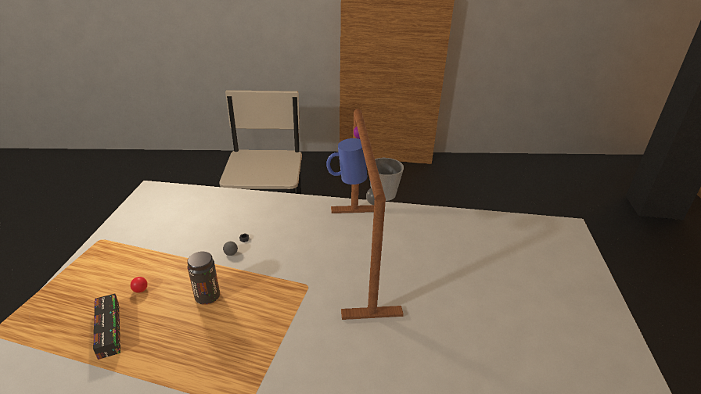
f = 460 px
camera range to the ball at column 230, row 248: 4.4 ft.
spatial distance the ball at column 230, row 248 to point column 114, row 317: 1.2 ft.
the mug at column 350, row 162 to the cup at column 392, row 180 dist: 0.5 ft.
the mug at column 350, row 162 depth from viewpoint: 4.0 ft.
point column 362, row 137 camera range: 4.0 ft.
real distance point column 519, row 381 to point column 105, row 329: 3.2 ft.
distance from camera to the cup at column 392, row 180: 3.8 ft.
